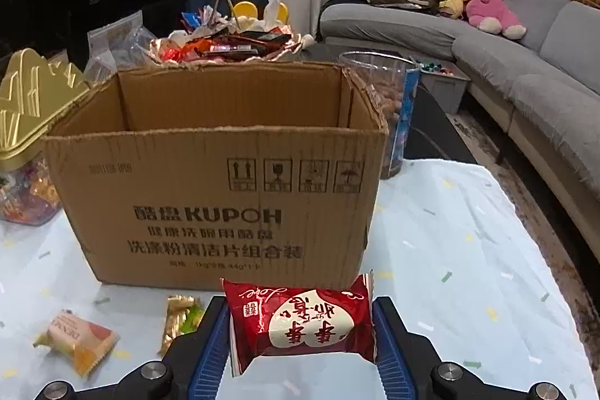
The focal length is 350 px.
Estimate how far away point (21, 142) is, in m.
0.280
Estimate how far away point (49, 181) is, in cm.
32.9
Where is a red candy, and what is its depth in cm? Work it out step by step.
Pixel: (269, 320)
Endpoints: (231, 327), (370, 314)
Size in pixels = √((370 - 231)² + (327 - 314)²) = 140 px
True size ≈ 4.6 cm
Distance from the camera = focal length × true size / size in pixels = 350 × 4.6 / 140 = 11.5 cm
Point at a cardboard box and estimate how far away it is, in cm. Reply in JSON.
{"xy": [240, 172], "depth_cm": 20.3}
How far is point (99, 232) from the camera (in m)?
0.232
